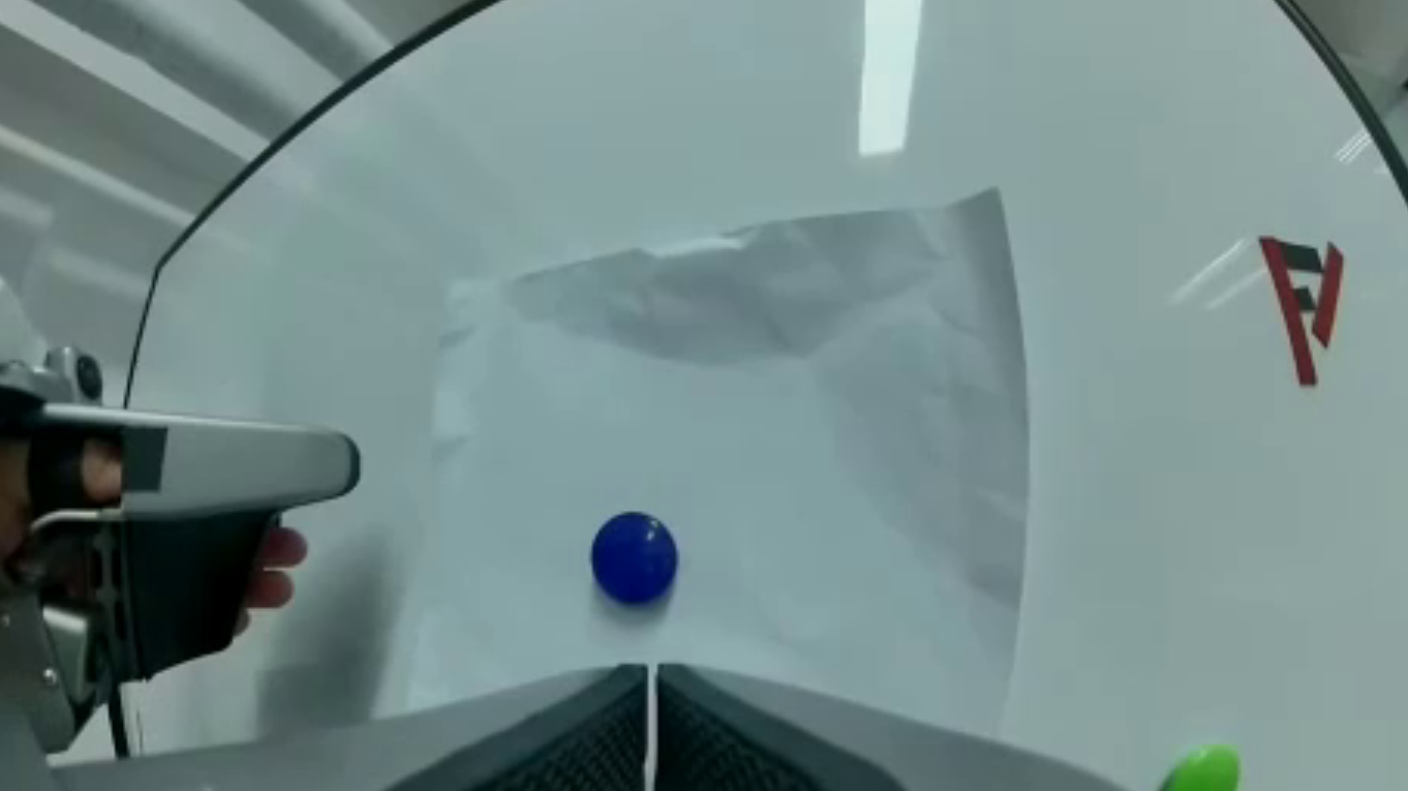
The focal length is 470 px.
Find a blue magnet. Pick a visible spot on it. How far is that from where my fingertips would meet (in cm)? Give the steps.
Where the fingertips would meet: pixel (619, 647), depth ≈ 10.7 cm
Blue magnet: pixel (634, 559), depth ≈ 14.0 cm
Forward = object depth − fingertip depth = 14.0 − 10.7 = 3.3 cm
Right of the fingertips ≈ 0.3 cm
Down from the fingertips ≈ -1.2 cm
Distance = √(forward² + right² + down²) = √(3.3² + 0.3² + (-1.2)²) = 3.5 cm
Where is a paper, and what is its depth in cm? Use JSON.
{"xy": [817, 389], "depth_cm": 14.1}
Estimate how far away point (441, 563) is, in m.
0.179
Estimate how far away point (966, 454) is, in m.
0.121
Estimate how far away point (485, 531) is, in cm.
17.4
